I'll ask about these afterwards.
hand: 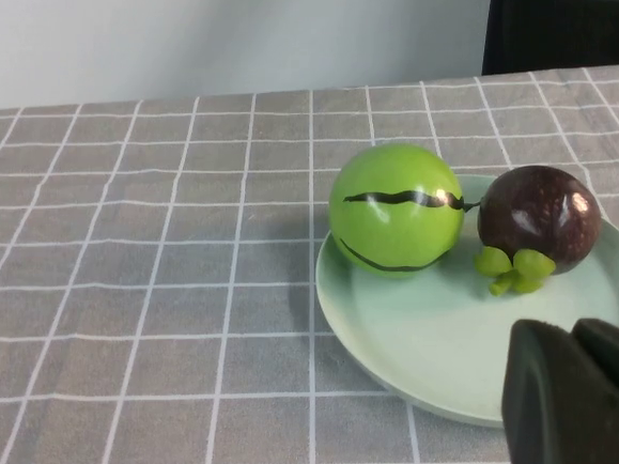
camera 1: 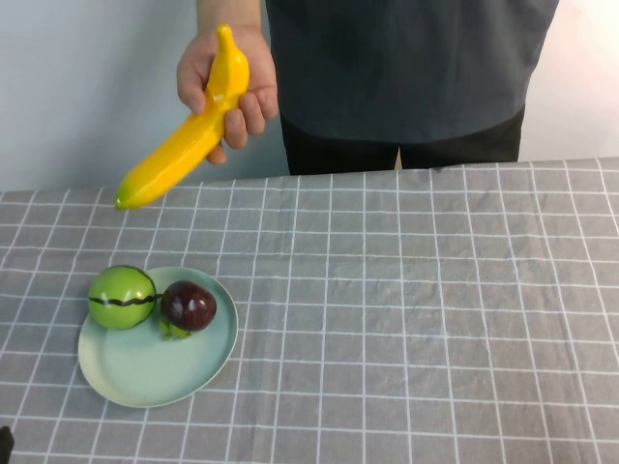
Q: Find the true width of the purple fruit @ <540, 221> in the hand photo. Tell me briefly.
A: That'd be about 6.6 cm.
